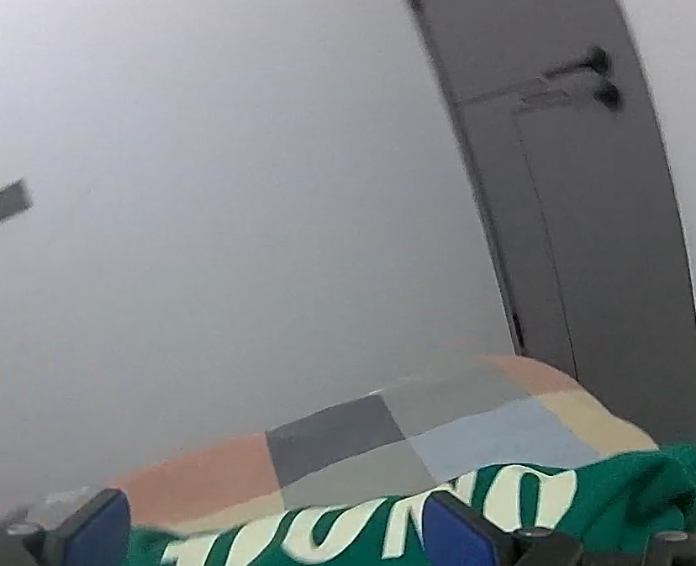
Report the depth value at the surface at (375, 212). 183.9 centimetres.
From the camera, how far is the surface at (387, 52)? 178.9 centimetres.
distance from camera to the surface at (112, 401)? 178.2 centimetres.
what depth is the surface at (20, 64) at 161.3 centimetres.
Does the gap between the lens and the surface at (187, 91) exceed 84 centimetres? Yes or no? Yes.
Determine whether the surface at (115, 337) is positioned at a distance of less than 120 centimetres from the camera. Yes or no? No.
